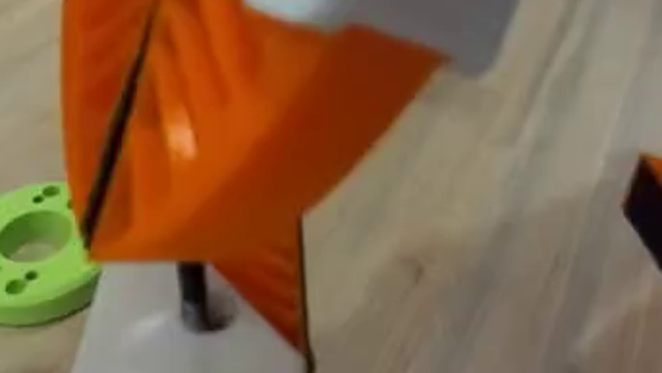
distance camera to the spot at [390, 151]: 46.2 centimetres.
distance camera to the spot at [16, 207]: 38.2 centimetres.
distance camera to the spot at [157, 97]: 11.0 centimetres.
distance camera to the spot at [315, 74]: 8.4 centimetres.
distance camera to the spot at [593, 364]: 34.7 centimetres.
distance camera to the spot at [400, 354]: 34.6 centimetres.
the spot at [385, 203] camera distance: 42.5 centimetres.
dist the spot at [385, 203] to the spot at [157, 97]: 32.1 centimetres.
